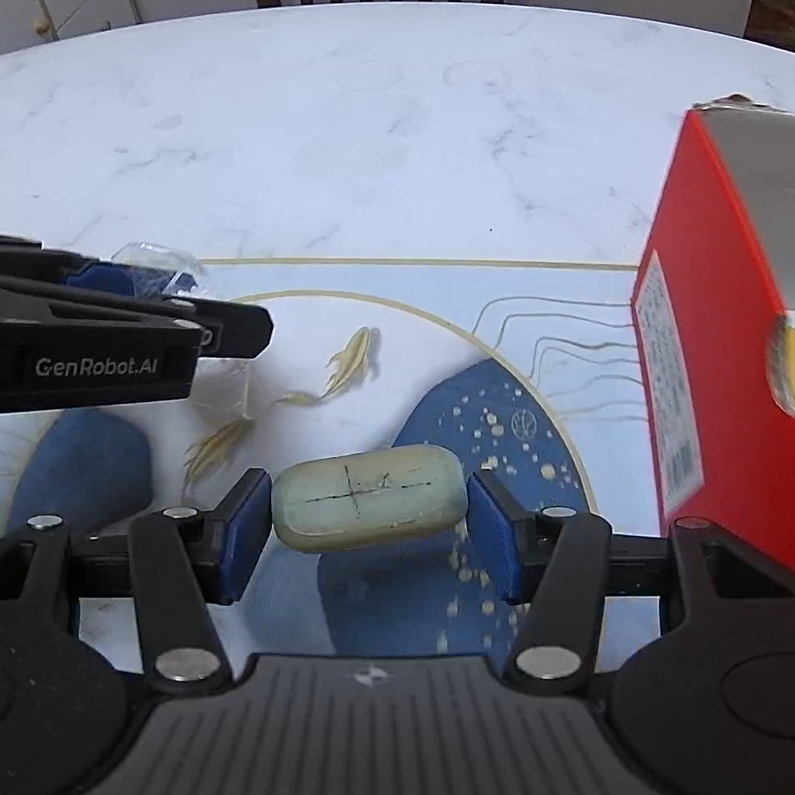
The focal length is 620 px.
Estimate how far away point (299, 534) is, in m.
0.13
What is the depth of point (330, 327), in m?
0.28
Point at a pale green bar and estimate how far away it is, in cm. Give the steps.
Pixel: (340, 501)
Edges: (361, 453), (375, 543)
Apparent size = sqrt((375 - 361)^2 + (543 - 453)^2) = 91 px
Physical size: about 2.1 cm
Depth = focal length * physical size / apparent size = 620 * 2.1 / 91 = 14.3 cm
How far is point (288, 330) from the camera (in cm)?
27.7
